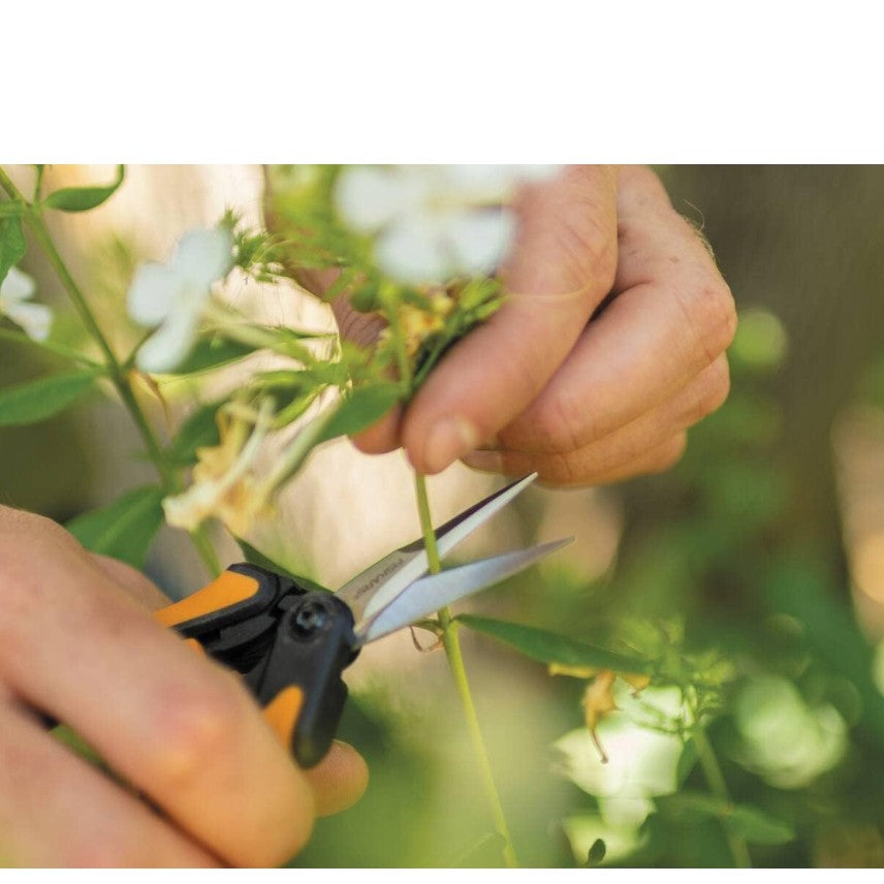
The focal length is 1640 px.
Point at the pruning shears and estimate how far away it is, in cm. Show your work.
Location: (332, 622)
Edge pixels: (226, 665), (570, 538)
Span in the image = sqrt((570 - 226)^2 + (665 - 538)^2) = 367 px
Physical span ≈ 7.1 cm
Distance = focal length * physical span / span in the image = 1640 * 7.1 / 367 = 31.7 cm
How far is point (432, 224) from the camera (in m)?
0.300
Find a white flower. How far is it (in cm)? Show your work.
Location: (434, 215)
Edge pixels: (341, 215), (512, 215)
Span in the image = 512 - 341 = 171 px
Physical span ≈ 3.2 cm
Distance = focal length * physical span / span in the image = 1640 * 3.2 / 171 = 30.7 cm
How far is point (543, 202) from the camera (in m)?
0.336
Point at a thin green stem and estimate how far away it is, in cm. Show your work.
Location: (446, 619)
Edge pixels: (388, 296), (512, 866)
Span in the image = sqrt((512 - 388)^2 + (866 - 296)^2) = 583 px
Physical span ≈ 11.5 cm
Distance = focal length * physical span / span in the image = 1640 * 11.5 / 583 = 32.3 cm
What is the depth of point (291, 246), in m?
0.302
